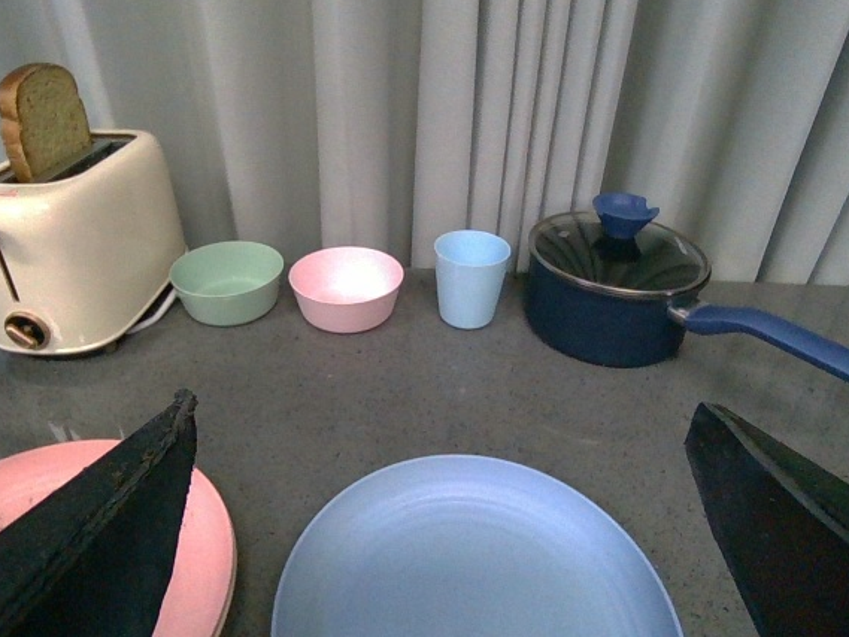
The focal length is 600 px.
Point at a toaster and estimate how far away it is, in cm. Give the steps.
Location: (67, 255)
Edge pixels: (50, 177), (110, 347)
Size in pixels = √((110 - 50)² + (347 - 177)²) = 180 px
Physical size ≈ 16.2 cm
Distance = focal length · physical size / size in pixels = 600 · 16.2 / 180 = 54.0 cm
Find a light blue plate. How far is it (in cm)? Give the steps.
Location: (442, 546)
Edge pixels: (296, 546), (636, 546)
Size in pixels = 636 - 296 = 340 px
Physical size ≈ 20.7 cm
Distance = focal length · physical size / size in pixels = 600 · 20.7 / 340 = 36.5 cm
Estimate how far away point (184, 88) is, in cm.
66.3
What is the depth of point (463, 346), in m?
0.585
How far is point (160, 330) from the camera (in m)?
0.605
